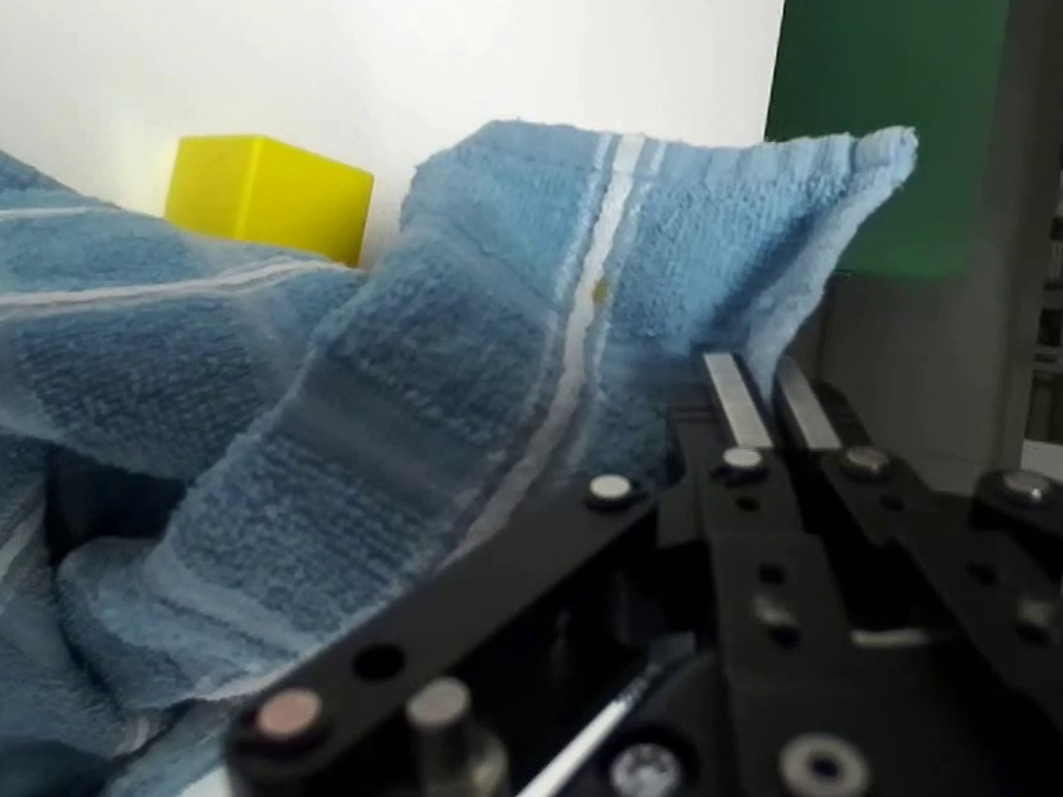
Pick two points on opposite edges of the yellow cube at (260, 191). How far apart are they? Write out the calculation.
Actual span ≈ 6.7 cm
Edges: (172, 173), (367, 213)
Span in the image = √((367 − 172)² + (213 − 173)²) = 199 px
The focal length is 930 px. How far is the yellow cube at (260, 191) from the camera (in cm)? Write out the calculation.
Depth = focal length × actual span / span in the image = 930 × 6.7 / 199 = 31.3 cm
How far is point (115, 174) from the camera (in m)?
0.31
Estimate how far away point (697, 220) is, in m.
0.17
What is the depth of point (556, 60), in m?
0.47
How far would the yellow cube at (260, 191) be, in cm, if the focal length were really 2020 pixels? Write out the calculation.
Depth = focal length × actual span / span in the image = 2020 × 6.7 / 199 = 68.0 cm
